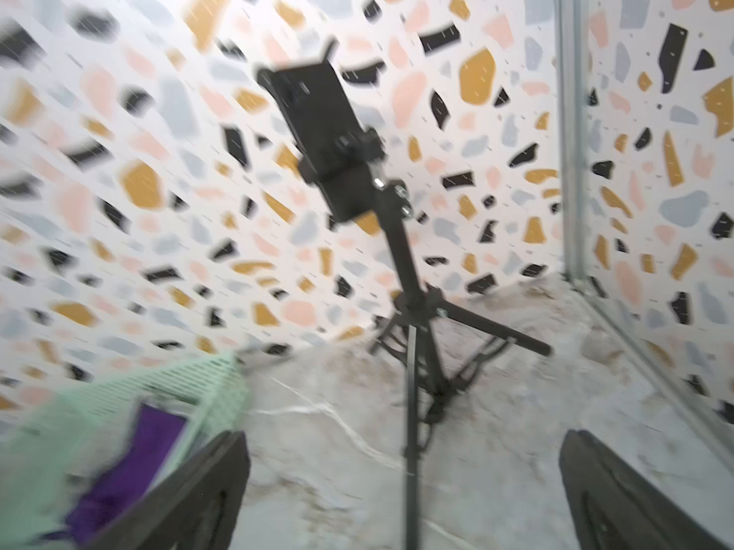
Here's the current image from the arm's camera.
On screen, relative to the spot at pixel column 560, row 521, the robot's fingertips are higher.
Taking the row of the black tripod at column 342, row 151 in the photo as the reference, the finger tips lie below it.
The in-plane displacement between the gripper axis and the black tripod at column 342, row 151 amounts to 5.7 cm left and 3.6 cm up.
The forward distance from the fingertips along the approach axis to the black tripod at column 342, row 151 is 22.5 cm.
